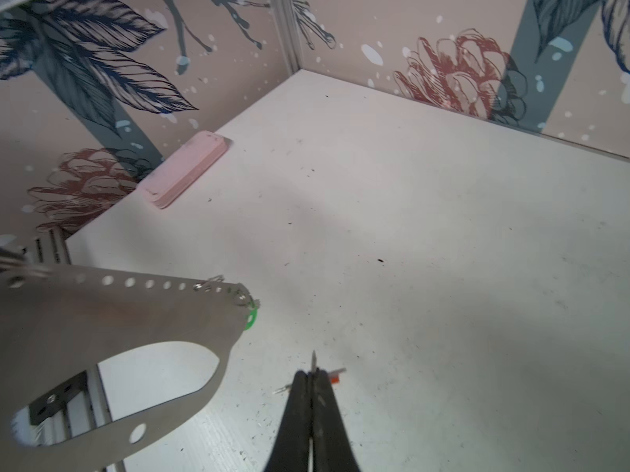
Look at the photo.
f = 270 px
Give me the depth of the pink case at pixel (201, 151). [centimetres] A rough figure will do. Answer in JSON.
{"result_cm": 59}

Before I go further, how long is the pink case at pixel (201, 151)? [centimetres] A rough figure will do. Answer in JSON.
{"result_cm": 20}

